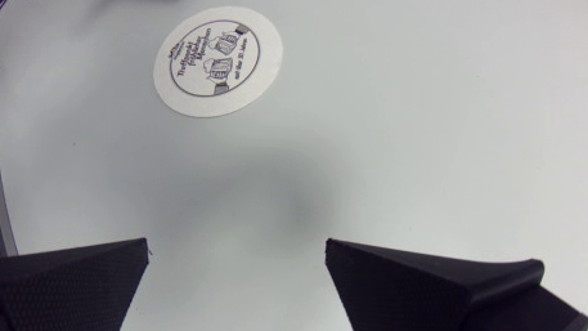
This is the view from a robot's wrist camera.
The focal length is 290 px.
> What distance is pixel (371, 37) from the camera at? (Unit: centimetres) Return JSON.
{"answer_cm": 20.0}
> What distance is pixel (223, 83) from the camera at? (Unit: centimetres) Return JSON.
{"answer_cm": 19.7}
> What distance is pixel (35, 177) from the camera at? (Unit: centimetres) Return JSON.
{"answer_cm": 19.0}
> What distance is pixel (369, 204) from the camera at? (Unit: centimetres) Return JSON.
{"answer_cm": 17.3}
> What distance is pixel (440, 48) from the camera at? (Unit: centimetres) Return JSON.
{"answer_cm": 19.7}
> What distance is pixel (414, 236) from the camera at? (Unit: centimetres) Return JSON.
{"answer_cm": 16.7}
> What is the depth value of pixel (236, 249)? (Unit: centimetres) Return JSON.
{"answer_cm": 17.0}
> Find the real distance, not the image one, between pixel (440, 48) and pixel (414, 236). (Unit: centimetres) Return JSON.
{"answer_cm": 14.2}
